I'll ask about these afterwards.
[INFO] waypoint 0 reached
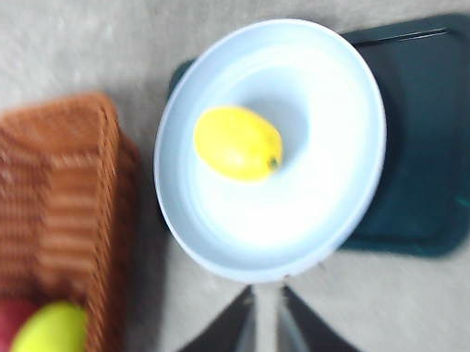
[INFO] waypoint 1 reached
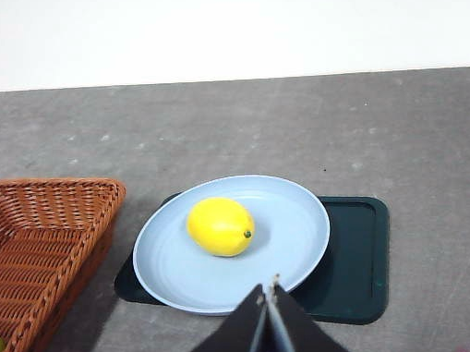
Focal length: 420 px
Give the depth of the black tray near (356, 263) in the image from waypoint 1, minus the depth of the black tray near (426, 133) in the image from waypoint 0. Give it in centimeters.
11.9 cm
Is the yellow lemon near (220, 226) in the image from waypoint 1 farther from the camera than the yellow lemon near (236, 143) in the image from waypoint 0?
yes
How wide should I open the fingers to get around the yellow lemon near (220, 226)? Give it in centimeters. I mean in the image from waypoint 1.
6.5 cm
